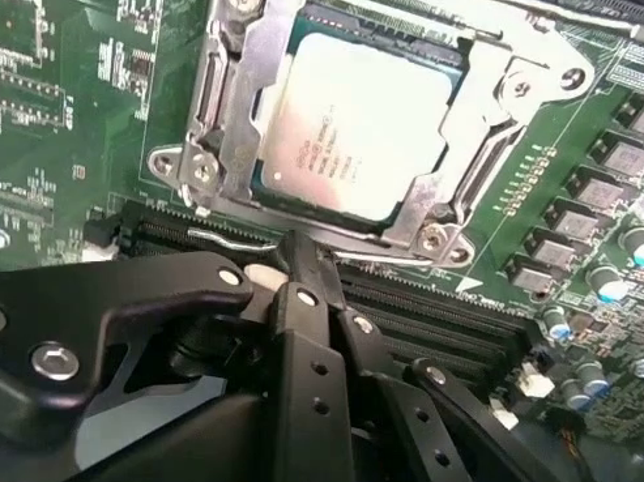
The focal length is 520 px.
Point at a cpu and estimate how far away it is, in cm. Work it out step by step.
Location: (359, 116)
Endpoints: (276, 102), (436, 159)
Size in the image = sqrt((436 - 276)**2 + (159 - 102)**2) = 170 px
Physical size ~ 4.5 cm
Distance from the camera = focal length * physical size / size in the image = 520 * 4.5 / 170 = 13.8 cm
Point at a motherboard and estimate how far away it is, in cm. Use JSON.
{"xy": [8, 110], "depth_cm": 14.9}
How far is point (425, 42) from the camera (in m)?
0.120
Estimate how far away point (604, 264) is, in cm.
15.7
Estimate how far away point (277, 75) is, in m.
0.127
